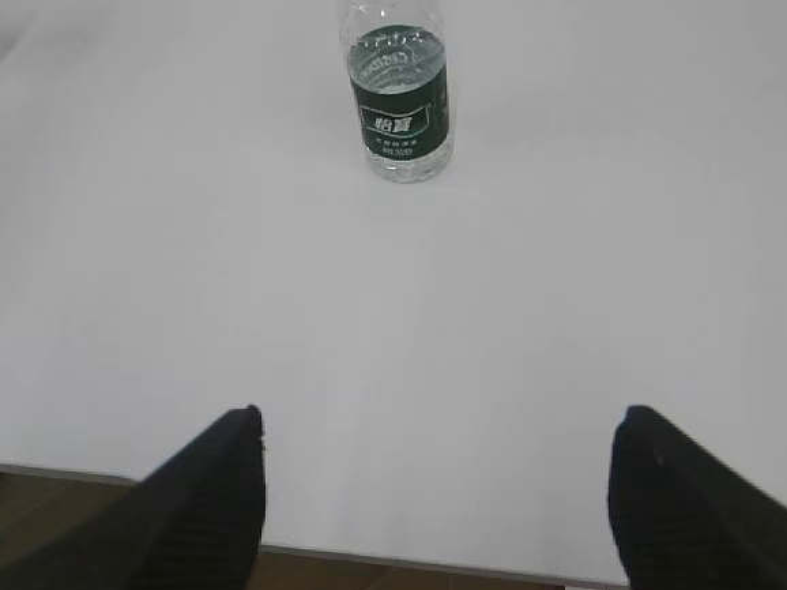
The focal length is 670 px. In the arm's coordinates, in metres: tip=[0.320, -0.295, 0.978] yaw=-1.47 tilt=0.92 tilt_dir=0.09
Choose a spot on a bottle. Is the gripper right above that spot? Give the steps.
Bottle: at (388, 25)
Where the gripper would land: (419, 565)
Gap right in the image ≈ -0.016 m
Gap up in the image ≈ 0.258 m
Image right, in the arm's axes = (cos(yaw), sin(yaw)) = (cos(-1.47), sin(-1.47)) = (0.101, -0.995)
Image up, in the arm's axes = (-sin(yaw), cos(yaw)) = (0.995, 0.101)
Move = gap right × image right + gap up × image up = -0.016 × (0.101, -0.995) + 0.258 × (0.995, 0.101) = (0.255, 0.042) m
Goal = tip + move = (0.320, -0.295) + (0.255, 0.042) = (0.575, -0.253) m
Distance to move = √(0.255² + 0.042²) = 0.258 m
Lined up (within 0.02 m)? 0.258 ≥ 0.02, so no
